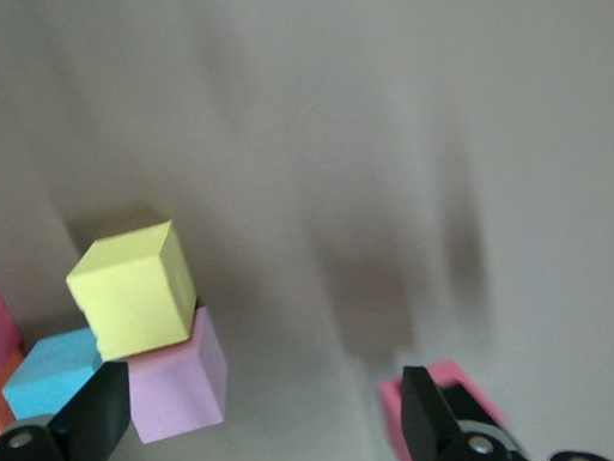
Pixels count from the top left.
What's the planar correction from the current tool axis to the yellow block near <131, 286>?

Go 9.3 cm to the left and 0.6 cm up.

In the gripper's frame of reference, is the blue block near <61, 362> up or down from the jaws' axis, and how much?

The up/down move of the end effector in its own frame that lines it up with the blue block near <61, 362> is 5.4 cm down.

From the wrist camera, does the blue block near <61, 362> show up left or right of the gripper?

From what I can see, left.

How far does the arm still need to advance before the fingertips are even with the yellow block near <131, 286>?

12.5 cm forward.

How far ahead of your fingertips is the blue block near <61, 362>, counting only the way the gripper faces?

It's 15.2 cm.

